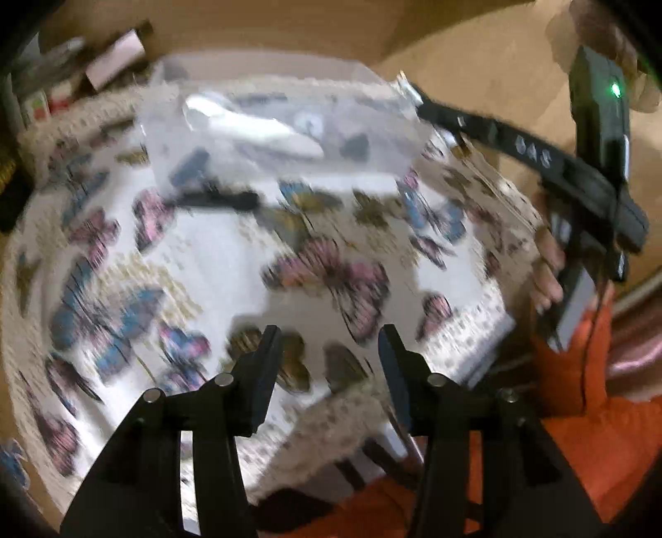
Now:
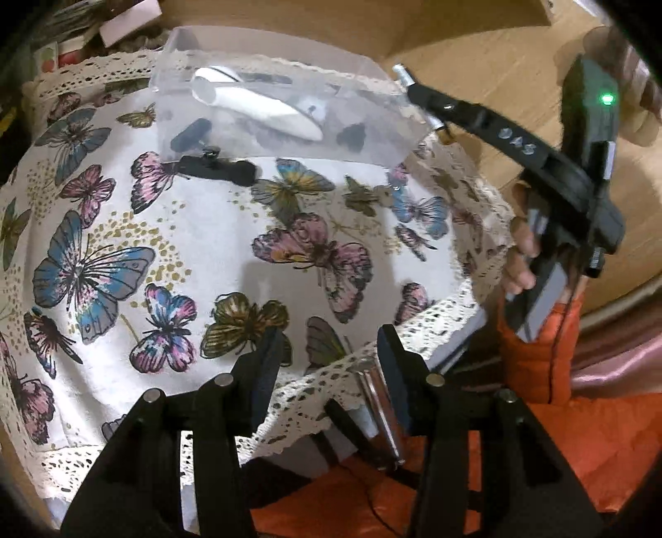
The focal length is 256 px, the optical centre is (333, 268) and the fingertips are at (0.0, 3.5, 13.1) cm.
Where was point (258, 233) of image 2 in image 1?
[267, 262]
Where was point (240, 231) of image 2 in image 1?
[248, 263]
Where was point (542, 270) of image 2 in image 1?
[569, 278]
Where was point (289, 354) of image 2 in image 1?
[307, 381]
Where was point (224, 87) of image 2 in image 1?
[217, 115]
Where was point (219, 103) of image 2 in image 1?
[214, 131]
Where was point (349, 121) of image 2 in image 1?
[350, 131]
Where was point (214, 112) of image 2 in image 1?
[210, 141]
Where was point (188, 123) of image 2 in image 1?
[185, 156]
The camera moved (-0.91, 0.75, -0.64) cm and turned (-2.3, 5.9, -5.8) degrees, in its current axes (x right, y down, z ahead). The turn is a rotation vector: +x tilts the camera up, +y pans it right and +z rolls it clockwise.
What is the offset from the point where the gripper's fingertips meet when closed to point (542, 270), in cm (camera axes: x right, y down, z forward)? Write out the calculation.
Match in image 1: (569, 278)
Lens distortion: too large to triangulate
Estimated depth ≈ 14.0 cm
Right of the camera ≈ 15.3 cm
Down from the camera ≈ 0.1 cm
Offset = (right, down, depth) - fingertips = (15.3, 0.1, 14.0) - (0.0, 3.5, 13.1) = (15.3, -3.4, 0.9) cm
Between the fingers? no
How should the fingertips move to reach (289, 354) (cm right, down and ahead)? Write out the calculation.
Match in image 1: (307, 381)
Lens distortion: small
Corrected for the turn = (307, 381) rotated by (2.3, -5.9, 5.8) degrees = (270, 366)
Disparity in x = 270 - 289 = -19 px
Pixels from centre = 270 - 333 = -63 px
Depth = (focal length · move right - pixels from centre · move ahead) / disparity = (256 · (-0.91) - (-63) · (-0.64)) / (-19) = (-232.96 - 40.32) / (-19) = -273.28 / (-19) = 14.4 cm
Right of the camera ≈ -2.6 cm
Down from the camera ≈ 5.1 cm
Offset = (right, down, depth) - fingertips = (-2.6, 5.1, 14.4) - (0.0, 3.5, 13.1) = (-2.6, 1.6, 1.3) cm
Between the fingers? no
